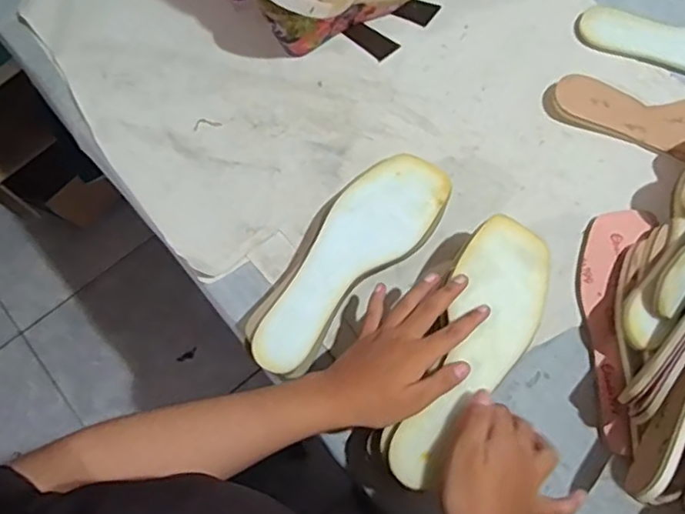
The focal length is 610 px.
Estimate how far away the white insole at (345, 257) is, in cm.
57.2
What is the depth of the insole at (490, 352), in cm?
51.3
